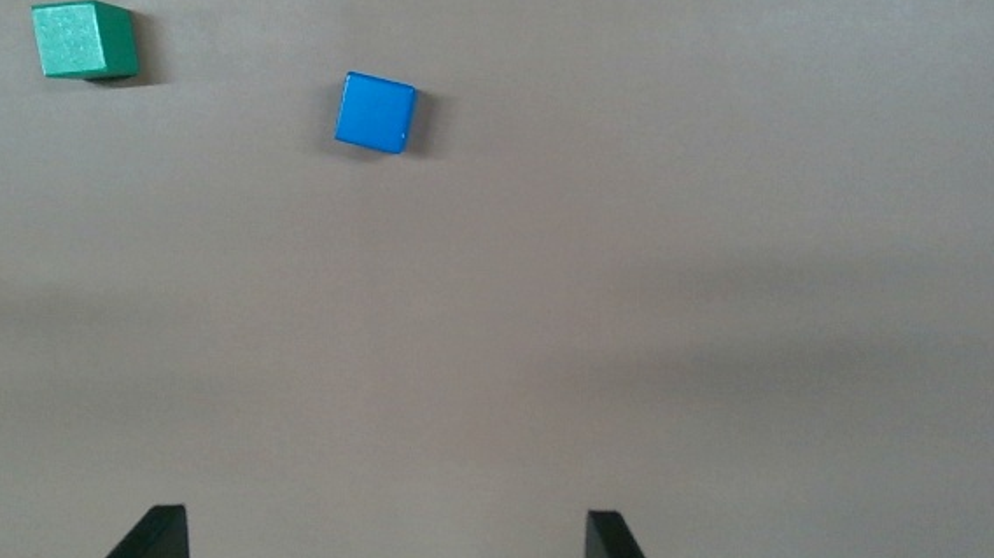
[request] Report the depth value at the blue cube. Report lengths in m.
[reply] 0.49 metres
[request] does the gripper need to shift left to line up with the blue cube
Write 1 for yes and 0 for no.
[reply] 1
